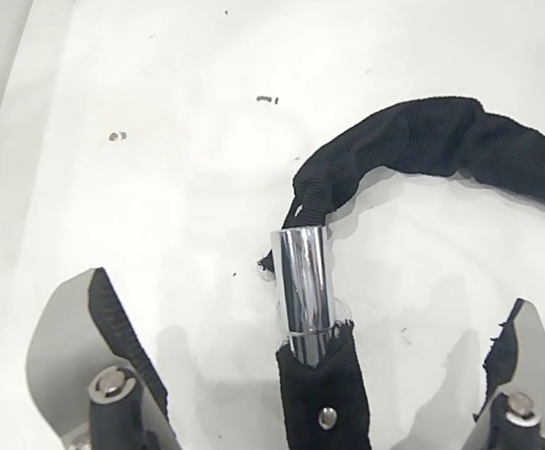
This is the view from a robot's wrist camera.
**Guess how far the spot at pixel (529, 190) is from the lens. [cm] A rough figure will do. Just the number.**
15

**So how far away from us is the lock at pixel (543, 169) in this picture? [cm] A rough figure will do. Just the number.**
15

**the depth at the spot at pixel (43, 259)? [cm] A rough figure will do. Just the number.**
18

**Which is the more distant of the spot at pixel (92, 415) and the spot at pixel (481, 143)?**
spot at pixel (481, 143)

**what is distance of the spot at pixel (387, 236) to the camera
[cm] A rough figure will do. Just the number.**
16

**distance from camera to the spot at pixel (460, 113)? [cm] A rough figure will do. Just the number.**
16

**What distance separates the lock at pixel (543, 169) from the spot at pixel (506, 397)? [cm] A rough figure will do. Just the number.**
11

